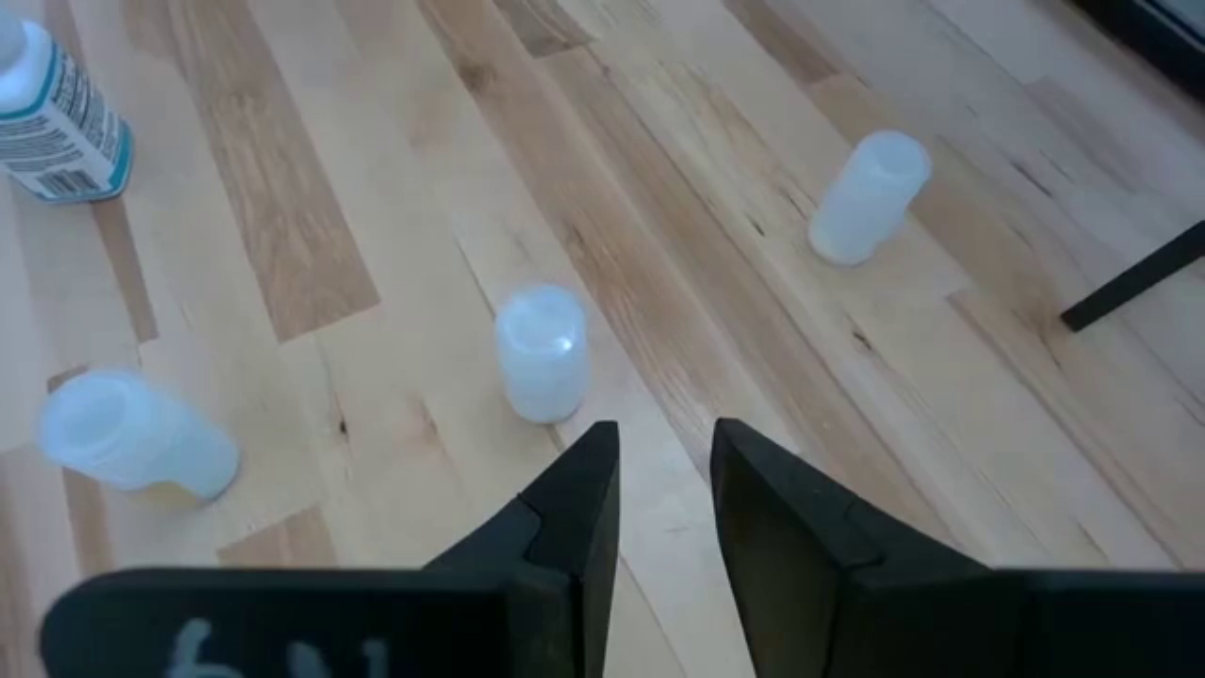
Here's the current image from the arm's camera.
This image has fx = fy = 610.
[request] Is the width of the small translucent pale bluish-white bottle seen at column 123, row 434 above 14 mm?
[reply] yep
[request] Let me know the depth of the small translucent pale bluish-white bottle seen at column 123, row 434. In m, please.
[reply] 0.187 m
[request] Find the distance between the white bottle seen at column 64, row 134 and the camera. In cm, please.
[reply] 26.0 cm
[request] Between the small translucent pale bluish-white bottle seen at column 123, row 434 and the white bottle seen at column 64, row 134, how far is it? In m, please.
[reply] 0.162 m
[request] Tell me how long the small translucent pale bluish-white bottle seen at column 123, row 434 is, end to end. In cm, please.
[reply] 6.5 cm
